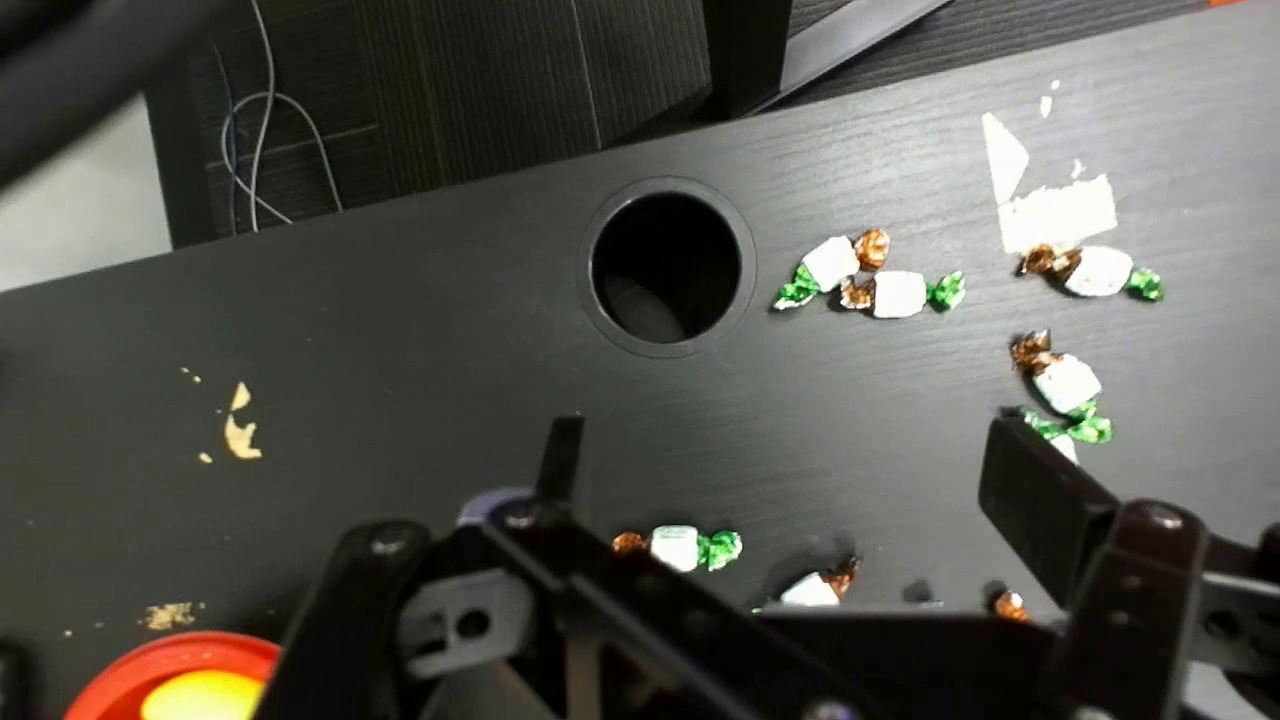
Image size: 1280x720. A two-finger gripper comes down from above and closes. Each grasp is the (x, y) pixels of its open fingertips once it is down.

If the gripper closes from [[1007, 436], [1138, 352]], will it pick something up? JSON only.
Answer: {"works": true}

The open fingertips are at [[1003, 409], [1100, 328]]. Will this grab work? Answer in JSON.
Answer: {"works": true}

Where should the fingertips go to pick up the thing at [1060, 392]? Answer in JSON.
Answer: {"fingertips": [[1016, 402], [1096, 344]]}

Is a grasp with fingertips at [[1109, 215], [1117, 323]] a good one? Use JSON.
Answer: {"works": true}

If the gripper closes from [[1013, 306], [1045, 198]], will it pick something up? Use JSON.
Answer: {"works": false, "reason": "slips"}

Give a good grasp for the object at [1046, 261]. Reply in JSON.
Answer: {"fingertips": [[1081, 316], [1086, 225]]}

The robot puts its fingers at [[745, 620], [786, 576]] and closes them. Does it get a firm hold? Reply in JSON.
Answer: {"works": false, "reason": "misses"}

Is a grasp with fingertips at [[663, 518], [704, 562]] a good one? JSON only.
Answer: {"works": false, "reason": "finger_hits_object"}

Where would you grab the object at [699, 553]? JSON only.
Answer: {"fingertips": [[673, 584], [715, 499]]}

